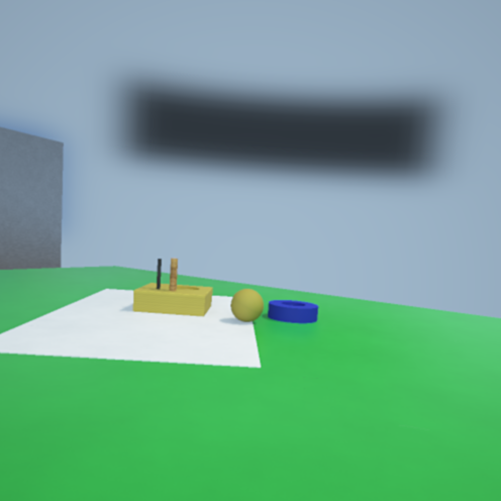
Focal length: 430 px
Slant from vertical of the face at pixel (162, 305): 0 degrees
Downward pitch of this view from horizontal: 2 degrees
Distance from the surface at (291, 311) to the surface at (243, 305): 7.0 cm
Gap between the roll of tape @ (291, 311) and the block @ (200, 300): 7.9 cm
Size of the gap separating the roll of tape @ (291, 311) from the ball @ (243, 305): 2.5 cm
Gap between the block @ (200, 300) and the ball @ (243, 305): 3.4 cm
